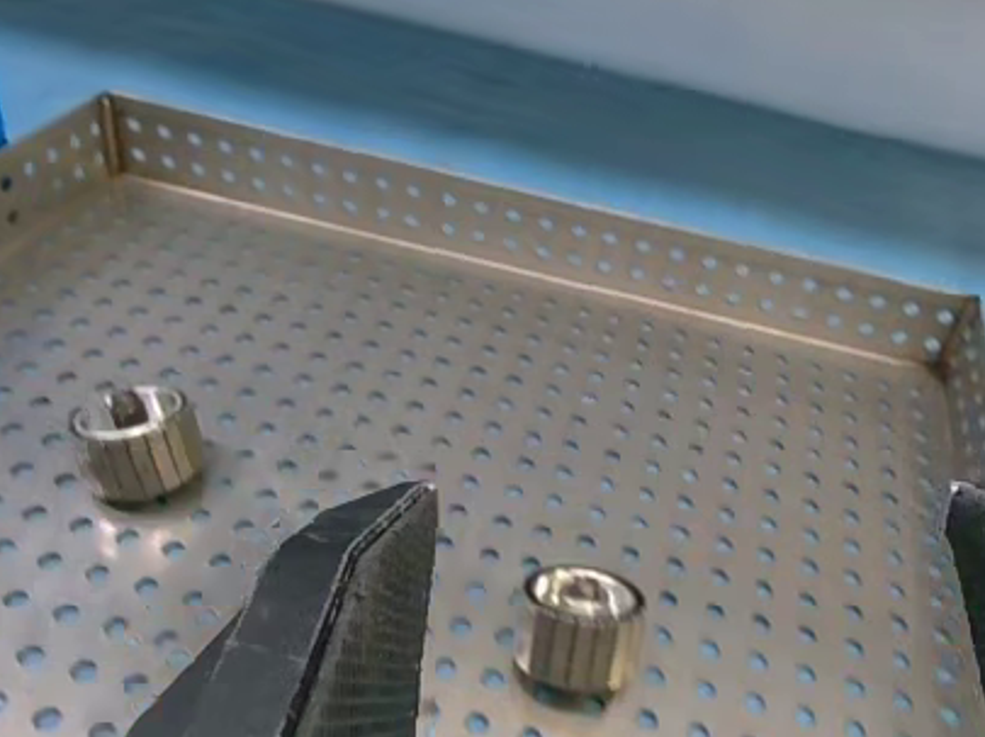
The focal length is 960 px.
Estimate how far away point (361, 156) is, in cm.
41.7
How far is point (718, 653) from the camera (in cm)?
28.4
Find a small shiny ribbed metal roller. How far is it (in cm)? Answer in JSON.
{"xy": [582, 616], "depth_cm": 25.8}
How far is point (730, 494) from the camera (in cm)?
33.7
